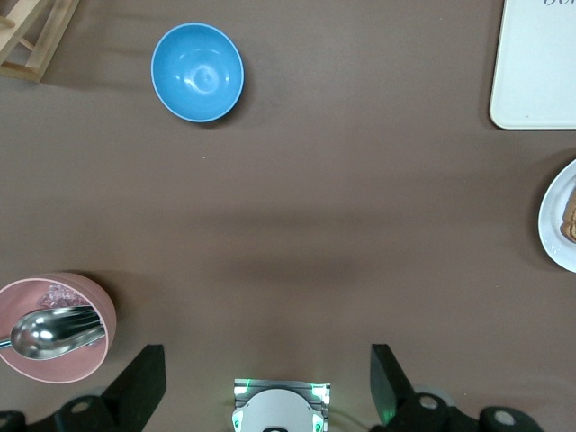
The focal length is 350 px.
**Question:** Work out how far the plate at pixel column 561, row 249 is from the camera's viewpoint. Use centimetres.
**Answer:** Estimated at 60.5cm.

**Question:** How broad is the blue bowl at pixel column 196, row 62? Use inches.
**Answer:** 5.2in, roughly.

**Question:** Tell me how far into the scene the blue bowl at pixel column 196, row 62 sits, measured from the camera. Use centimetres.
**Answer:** Depth: 52.7cm.

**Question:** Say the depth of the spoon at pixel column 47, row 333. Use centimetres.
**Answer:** Depth: 59.4cm.

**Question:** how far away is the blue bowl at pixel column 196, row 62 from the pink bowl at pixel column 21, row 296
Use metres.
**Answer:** It comes to 0.493m.

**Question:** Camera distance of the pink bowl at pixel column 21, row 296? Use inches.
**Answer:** Maybe 23.3in.

